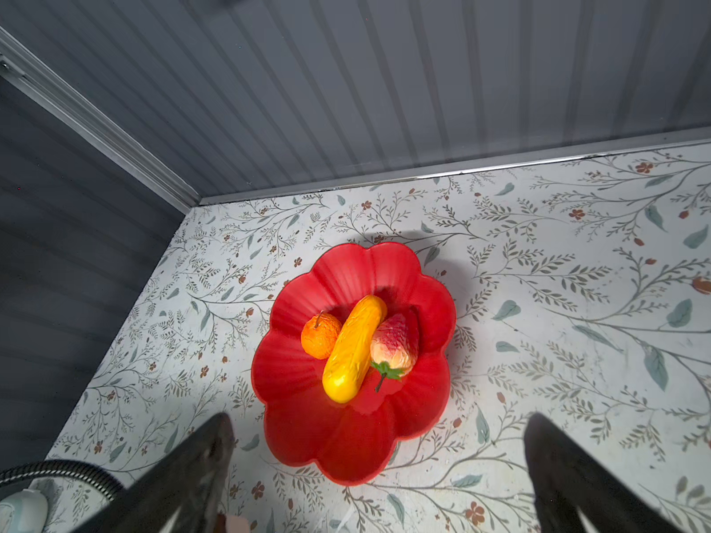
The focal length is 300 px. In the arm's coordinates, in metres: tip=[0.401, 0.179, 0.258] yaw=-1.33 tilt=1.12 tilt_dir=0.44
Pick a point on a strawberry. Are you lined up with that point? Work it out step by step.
Strawberry: at (396, 336)
Where the gripper would land if it went straight down: (479, 472)
Offset right in the picture: about -0.061 m
Offset up in the picture: about 0.113 m
Picture right, in the arm's axes = (cos(yaw), sin(yaw)) = (cos(-1.33), sin(-1.33)) = (0.238, -0.971)
Picture up, in the arm's axes = (-sin(yaw), cos(yaw)) = (0.971, 0.238)
Move = offset right * picture right + offset up * picture up = -0.061 * (0.238, -0.971) + 0.113 * (0.971, 0.238) = (0.095, 0.086) m
Goal = tip + move = (0.401, 0.179) + (0.095, 0.086) = (0.496, 0.265) m
Length of the move = sqrt(0.095^2 + 0.086^2) = 0.128 m
Lined up (within 0.02 m)? 0.128 >= 0.02, so no
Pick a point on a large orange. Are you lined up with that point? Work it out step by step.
Large orange: at (321, 330)
Where the gripper would land if it went straight down: (479, 472)
Offset right in the picture: about -0.161 m
Offset up in the picture: about 0.136 m
Picture right, in the arm's axes = (cos(yaw), sin(yaw)) = (cos(-1.33), sin(-1.33)) = (0.238, -0.971)
Picture up, in the arm's axes = (-sin(yaw), cos(yaw)) = (0.971, 0.238)
Move = offset right * picture right + offset up * picture up = -0.161 * (0.238, -0.971) + 0.136 * (0.971, 0.238) = (0.094, 0.189) m
Goal = tip + move = (0.401, 0.179) + (0.094, 0.189) = (0.495, 0.368) m
Length of the move = sqrt(0.094^2 + 0.189^2) = 0.211 m
Lined up (within 0.02 m)? 0.211 >= 0.02, so no
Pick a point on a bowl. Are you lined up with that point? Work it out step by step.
Bowl: at (345, 437)
Where the gripper would land if it went straight down: (479, 472)
Offset right in the picture: about -0.133 m
Offset up in the picture: about 0.030 m
Picture right, in the arm's axes = (cos(yaw), sin(yaw)) = (cos(-1.33), sin(-1.33)) = (0.238, -0.971)
Picture up, in the arm's axes = (-sin(yaw), cos(yaw)) = (0.971, 0.238)
Move = offset right * picture right + offset up * picture up = -0.133 * (0.238, -0.971) + 0.030 * (0.971, 0.238) = (-0.003, 0.136) m
Goal = tip + move = (0.401, 0.179) + (-0.003, 0.136) = (0.398, 0.315) m
Length of the move = sqrt((-0.003)^2 + 0.136^2) = 0.136 m
Lined up (within 0.02 m)? 0.136 >= 0.02, so no
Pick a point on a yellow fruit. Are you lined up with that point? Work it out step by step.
Yellow fruit: at (348, 363)
Where the gripper would land if it went straight down: (479, 472)
Offset right in the picture: about -0.119 m
Offset up in the picture: about 0.093 m
Picture right, in the arm's axes = (cos(yaw), sin(yaw)) = (cos(-1.33), sin(-1.33)) = (0.238, -0.971)
Picture up, in the arm's axes = (-sin(yaw), cos(yaw)) = (0.971, 0.238)
Move = offset right * picture right + offset up * picture up = -0.119 * (0.238, -0.971) + 0.093 * (0.971, 0.238) = (0.062, 0.138) m
Goal = tip + move = (0.401, 0.179) + (0.062, 0.138) = (0.463, 0.317) m
Length of the move = sqrt(0.062^2 + 0.138^2) = 0.151 m
Lined up (within 0.02 m)? 0.151 >= 0.02, so no
